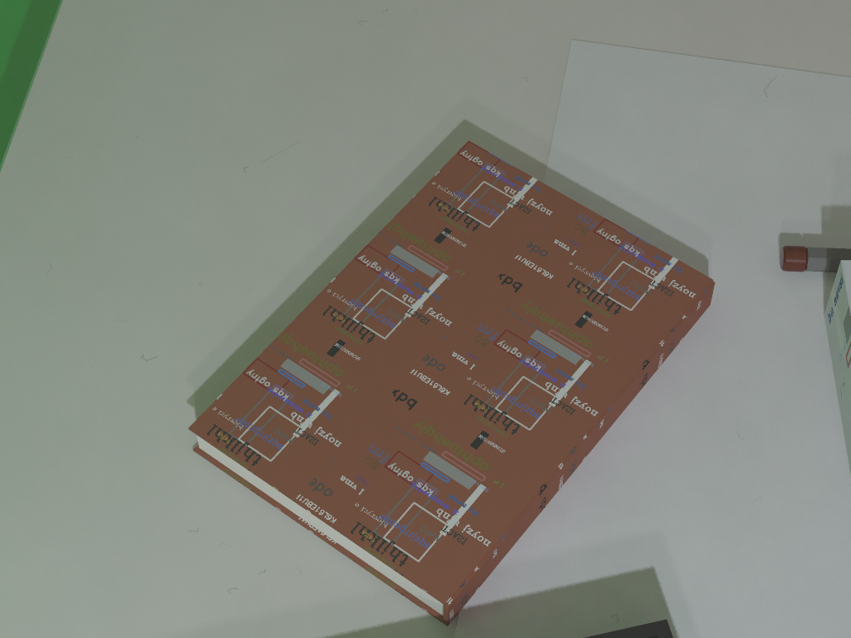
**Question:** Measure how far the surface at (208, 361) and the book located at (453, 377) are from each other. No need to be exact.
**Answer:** 100 millimetres

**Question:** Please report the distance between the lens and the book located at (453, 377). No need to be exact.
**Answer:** 682 millimetres

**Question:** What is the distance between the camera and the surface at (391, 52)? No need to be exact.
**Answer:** 803 millimetres

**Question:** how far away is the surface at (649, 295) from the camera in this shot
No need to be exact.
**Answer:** 703 millimetres

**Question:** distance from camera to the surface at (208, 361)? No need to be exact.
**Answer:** 707 millimetres

